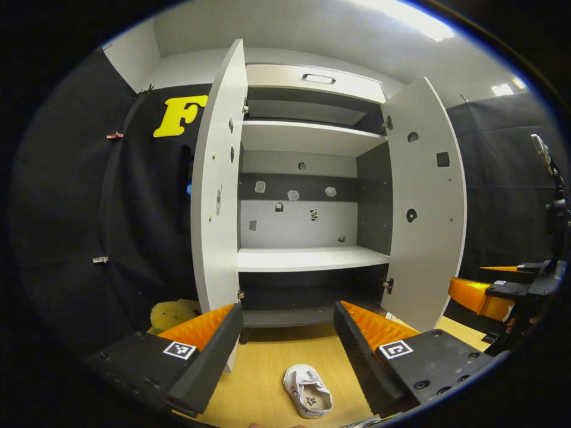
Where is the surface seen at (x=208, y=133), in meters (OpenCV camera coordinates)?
(-0.100, -0.119, 0.213)

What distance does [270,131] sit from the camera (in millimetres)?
569

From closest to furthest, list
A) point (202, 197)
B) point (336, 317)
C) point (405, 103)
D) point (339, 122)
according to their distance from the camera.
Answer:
point (336, 317) → point (202, 197) → point (405, 103) → point (339, 122)

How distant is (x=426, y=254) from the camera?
0.353m

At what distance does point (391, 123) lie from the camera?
0.477 metres

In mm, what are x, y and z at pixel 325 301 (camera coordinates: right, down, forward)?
(136, 340, 581)

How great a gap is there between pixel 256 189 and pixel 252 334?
617 millimetres

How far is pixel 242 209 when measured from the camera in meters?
0.741

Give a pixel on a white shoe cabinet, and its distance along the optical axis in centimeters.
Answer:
(311, 258), 54.1 centimeters

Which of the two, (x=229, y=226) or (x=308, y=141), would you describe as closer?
(x=229, y=226)

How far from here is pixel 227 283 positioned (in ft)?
1.105

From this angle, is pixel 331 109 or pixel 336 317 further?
pixel 331 109

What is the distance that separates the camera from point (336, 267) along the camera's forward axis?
0.480 metres

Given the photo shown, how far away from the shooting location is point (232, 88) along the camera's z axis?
0.286 metres

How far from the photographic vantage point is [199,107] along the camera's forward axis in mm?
805

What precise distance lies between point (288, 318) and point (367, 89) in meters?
0.894

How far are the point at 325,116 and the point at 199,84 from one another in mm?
827

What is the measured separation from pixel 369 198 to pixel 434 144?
1.207 ft
